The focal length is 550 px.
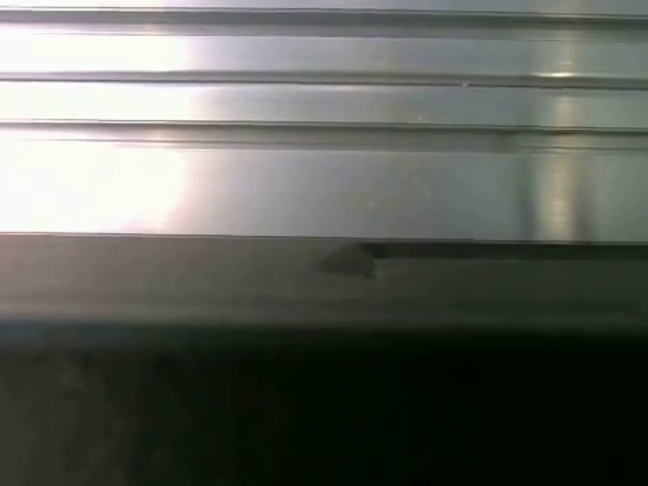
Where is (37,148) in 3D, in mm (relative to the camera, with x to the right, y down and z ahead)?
(-106, -35, 209)

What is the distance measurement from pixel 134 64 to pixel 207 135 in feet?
0.118

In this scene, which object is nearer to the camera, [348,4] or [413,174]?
[348,4]

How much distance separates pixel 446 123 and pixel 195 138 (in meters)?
0.093

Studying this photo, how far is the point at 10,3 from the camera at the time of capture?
0.200 m

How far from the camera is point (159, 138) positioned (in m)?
0.206

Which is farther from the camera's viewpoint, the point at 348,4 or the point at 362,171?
the point at 362,171

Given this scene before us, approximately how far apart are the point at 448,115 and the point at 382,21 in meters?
0.041

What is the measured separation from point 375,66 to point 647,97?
0.101 m

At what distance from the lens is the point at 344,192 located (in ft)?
0.708

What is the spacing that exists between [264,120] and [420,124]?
2.27 inches

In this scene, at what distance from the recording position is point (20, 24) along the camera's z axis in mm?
201

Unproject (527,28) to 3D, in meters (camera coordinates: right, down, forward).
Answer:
(0.072, -0.077, 0.187)

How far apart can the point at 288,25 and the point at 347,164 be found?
5.5 centimetres

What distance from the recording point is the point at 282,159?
210 millimetres

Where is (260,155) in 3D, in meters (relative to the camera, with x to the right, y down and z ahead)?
(-0.024, -0.033, 0.208)

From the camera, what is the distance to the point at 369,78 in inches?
7.64

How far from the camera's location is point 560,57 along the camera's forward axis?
188 millimetres

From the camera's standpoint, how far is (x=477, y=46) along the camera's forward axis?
7.47 inches

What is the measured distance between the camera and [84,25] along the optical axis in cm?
19.9

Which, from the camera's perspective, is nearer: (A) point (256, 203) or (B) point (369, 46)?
(B) point (369, 46)
